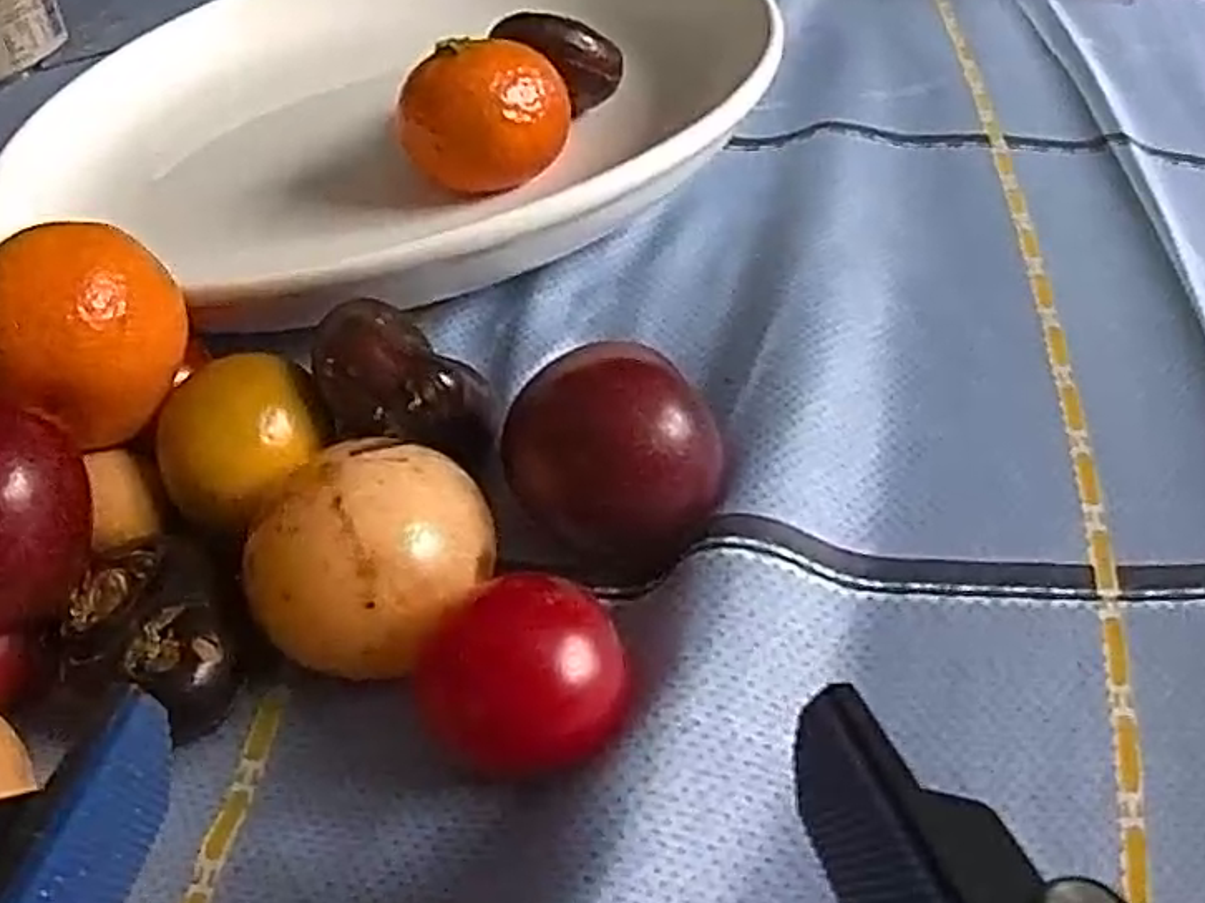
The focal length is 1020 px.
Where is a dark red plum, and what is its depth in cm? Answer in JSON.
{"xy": [611, 450], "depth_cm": 17.1}
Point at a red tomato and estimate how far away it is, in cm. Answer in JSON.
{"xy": [522, 671], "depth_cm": 14.8}
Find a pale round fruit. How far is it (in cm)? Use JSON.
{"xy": [364, 555], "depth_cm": 16.4}
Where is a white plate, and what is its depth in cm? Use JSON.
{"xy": [198, 126], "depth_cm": 36.0}
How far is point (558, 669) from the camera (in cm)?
14.8
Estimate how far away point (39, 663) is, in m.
0.178
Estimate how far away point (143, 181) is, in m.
0.337
